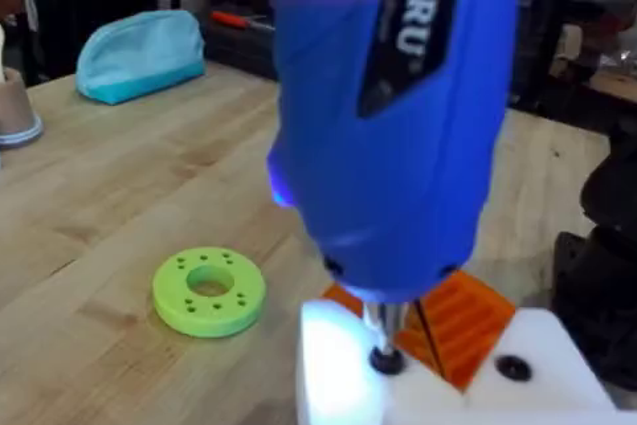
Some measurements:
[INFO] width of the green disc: 87 millimetres
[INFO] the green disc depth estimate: 399 millimetres
